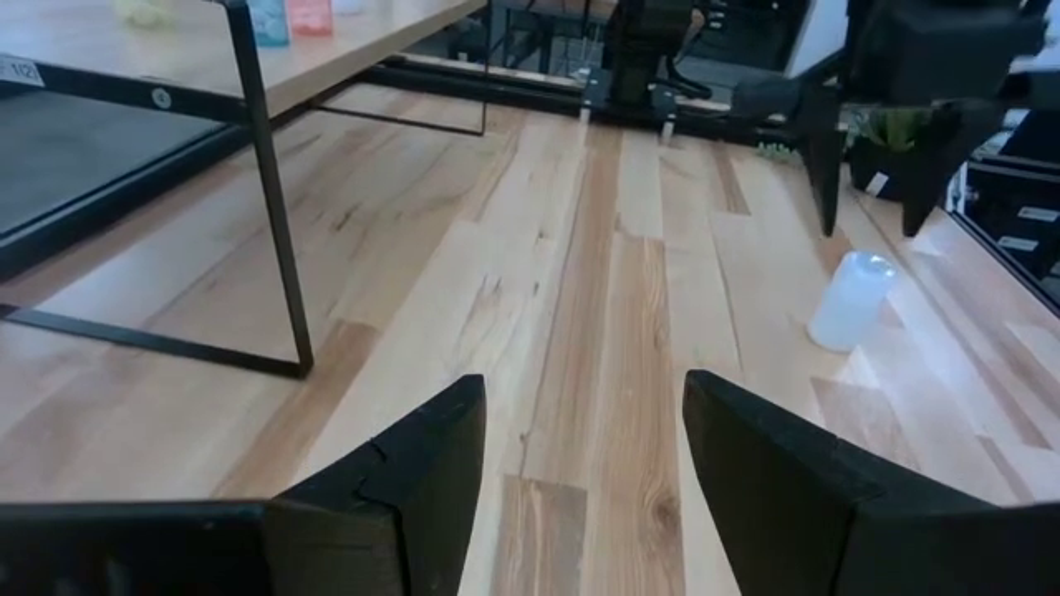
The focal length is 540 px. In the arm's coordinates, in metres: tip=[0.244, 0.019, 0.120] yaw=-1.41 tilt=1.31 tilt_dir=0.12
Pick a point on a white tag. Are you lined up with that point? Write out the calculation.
White tag: at (27, 75)
Where the gripper would land if lowered straight down: below the picture
Offset right in the picture ≈ -0.211 m
Offset up in the picture ≈ 0.143 m
Picture right, in the arm's axes = (cos(yaw), sin(yaw)) = (cos(-1.41), sin(-1.41)) = (0.160, -0.987)
Picture up, in the arm's axes = (-sin(yaw), cos(yaw)) = (0.987, 0.160)
Move = offset right · picture right + offset up · picture up = -0.211 · (0.160, -0.987) + 0.143 · (0.987, 0.160) = (0.107, 0.231) m
New position = tip + move = (0.244, 0.019) + (0.107, 0.231) = (0.351, 0.250) m
Distance to move = √(0.107² + 0.231²) = 0.255 m
Lined up (within 0.02 m)? 0.255 ≥ 0.02, so no
